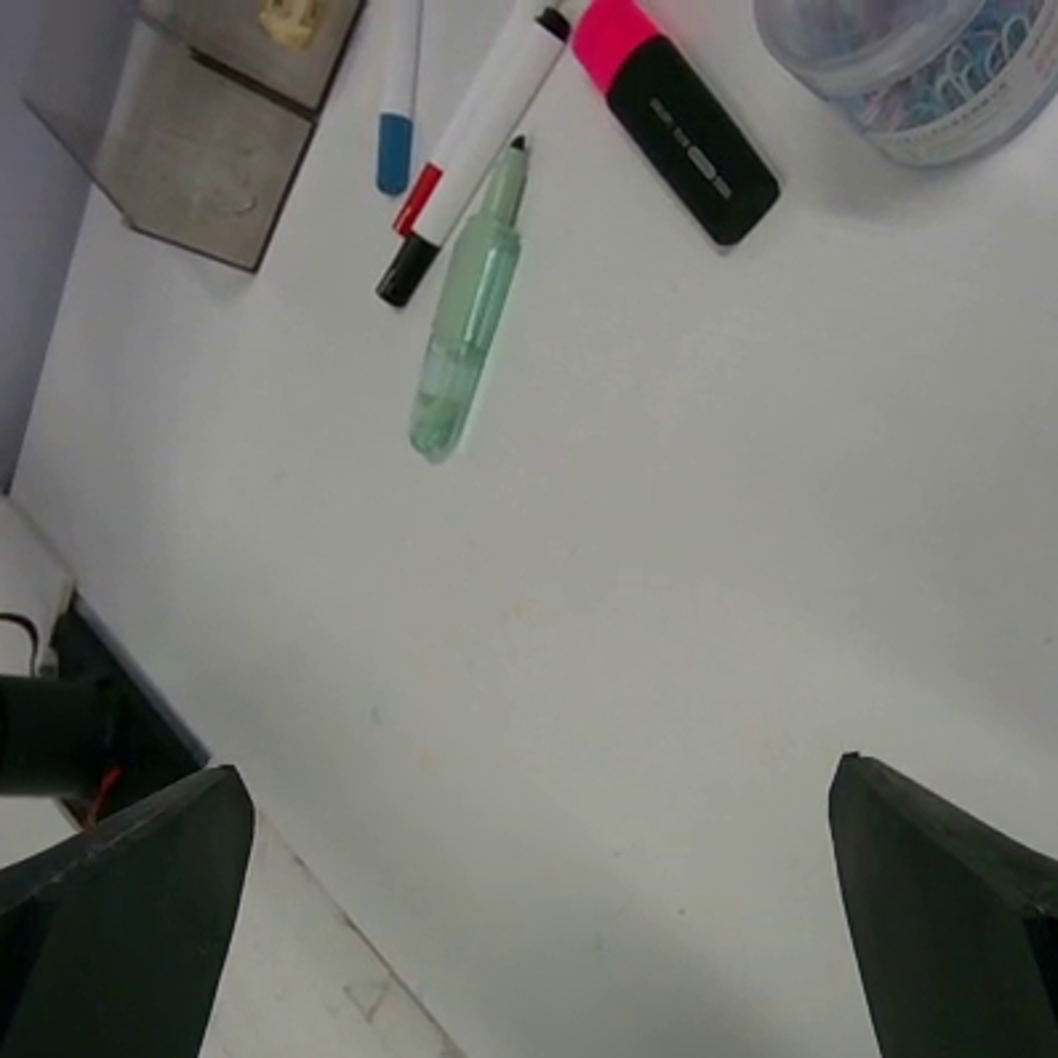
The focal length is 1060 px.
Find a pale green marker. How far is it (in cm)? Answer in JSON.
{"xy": [491, 246], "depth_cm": 37.0}
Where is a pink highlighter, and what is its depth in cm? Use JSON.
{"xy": [667, 107], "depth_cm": 31.5}
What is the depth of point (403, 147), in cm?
42.8
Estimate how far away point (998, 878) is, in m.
0.097
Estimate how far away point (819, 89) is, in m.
0.241
